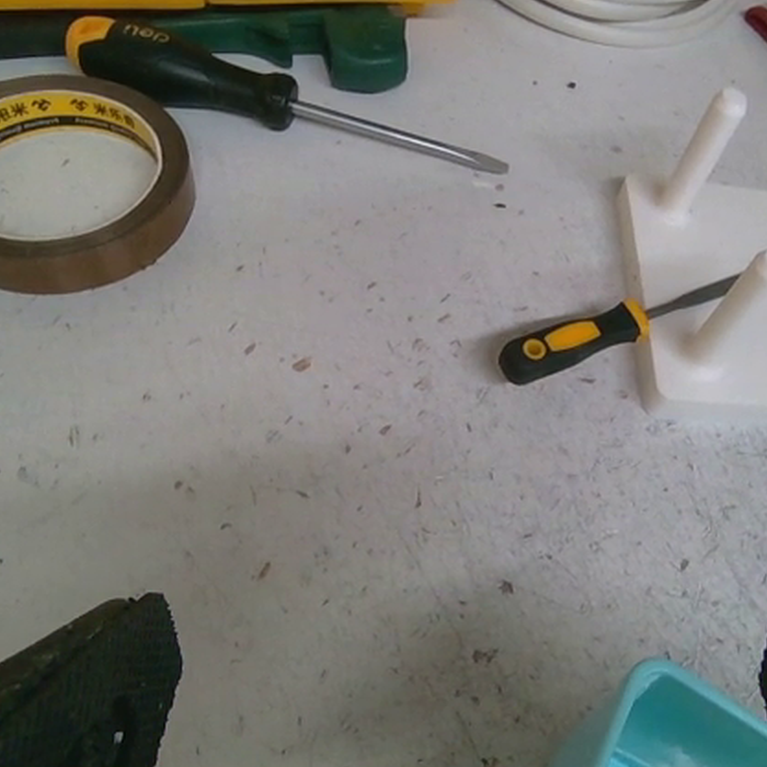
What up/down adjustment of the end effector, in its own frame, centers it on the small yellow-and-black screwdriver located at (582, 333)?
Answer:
Down by 1.0 inches
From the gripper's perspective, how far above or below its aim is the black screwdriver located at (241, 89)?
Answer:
Up by 2.2 inches
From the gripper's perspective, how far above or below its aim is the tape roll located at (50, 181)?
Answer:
Up by 1.0 inches
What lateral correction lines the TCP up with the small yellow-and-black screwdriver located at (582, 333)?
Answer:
Right by 1.5 inches
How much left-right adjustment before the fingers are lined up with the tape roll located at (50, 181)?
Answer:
Left by 6.9 inches
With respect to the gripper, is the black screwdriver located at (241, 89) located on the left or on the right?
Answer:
Left
